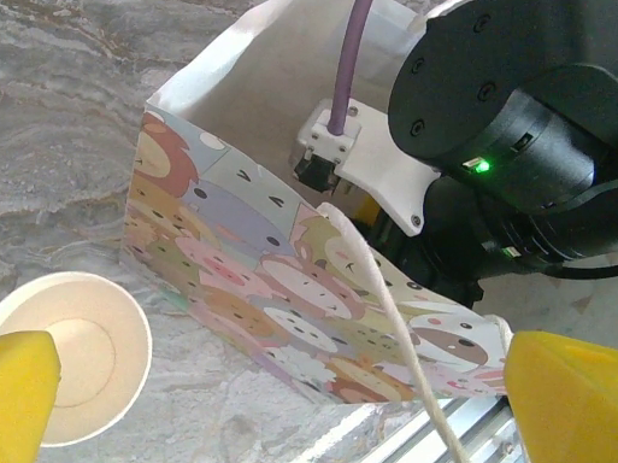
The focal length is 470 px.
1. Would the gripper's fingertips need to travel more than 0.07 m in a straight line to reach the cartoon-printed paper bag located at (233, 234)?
Yep.
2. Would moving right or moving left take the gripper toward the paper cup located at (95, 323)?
left
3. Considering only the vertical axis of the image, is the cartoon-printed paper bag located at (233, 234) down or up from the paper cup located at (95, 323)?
up
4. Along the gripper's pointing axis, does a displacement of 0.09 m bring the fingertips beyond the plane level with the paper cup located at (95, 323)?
Nope.
